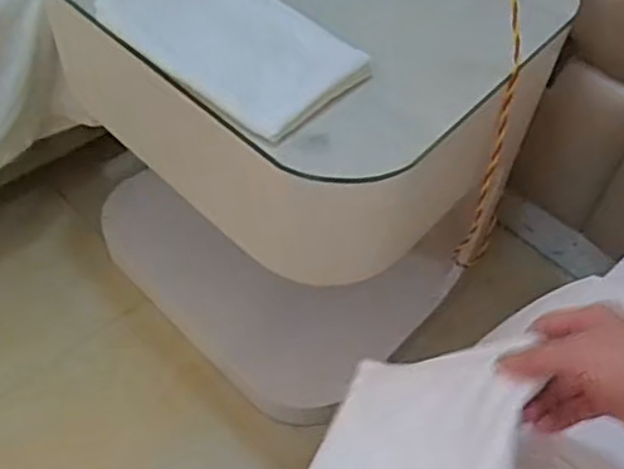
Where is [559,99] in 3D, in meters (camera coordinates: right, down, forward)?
(0.395, -0.214, 1.185)

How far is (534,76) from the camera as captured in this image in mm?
1000

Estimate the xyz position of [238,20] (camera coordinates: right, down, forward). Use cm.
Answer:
(-8.1, -23.4, 81.1)

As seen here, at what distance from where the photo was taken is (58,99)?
1166mm

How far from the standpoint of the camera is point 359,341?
1.143 metres

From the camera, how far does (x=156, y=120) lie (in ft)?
2.979

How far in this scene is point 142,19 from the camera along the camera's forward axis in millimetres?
812

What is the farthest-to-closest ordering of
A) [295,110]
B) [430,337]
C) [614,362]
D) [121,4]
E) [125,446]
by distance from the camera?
[430,337] → [125,446] → [121,4] → [295,110] → [614,362]

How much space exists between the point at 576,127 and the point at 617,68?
4.84 inches

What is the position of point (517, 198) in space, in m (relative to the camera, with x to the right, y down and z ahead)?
(0.377, -0.065, 1.343)

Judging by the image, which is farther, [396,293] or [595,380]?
[396,293]

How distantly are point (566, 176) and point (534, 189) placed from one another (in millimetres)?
78

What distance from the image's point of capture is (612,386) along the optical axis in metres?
0.436

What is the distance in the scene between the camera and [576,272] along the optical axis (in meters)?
1.328

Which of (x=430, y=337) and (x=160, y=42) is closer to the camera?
(x=160, y=42)

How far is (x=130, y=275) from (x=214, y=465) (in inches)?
15.61

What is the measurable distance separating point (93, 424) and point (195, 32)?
638 mm

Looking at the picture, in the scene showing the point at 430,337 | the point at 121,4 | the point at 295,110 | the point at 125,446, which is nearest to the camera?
the point at 295,110

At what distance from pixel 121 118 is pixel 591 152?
73.6cm

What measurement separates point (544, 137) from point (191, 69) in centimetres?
70.6

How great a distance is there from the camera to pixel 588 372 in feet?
1.482

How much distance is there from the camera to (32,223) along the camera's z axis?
1379mm

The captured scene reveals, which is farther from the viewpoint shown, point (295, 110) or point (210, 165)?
point (210, 165)
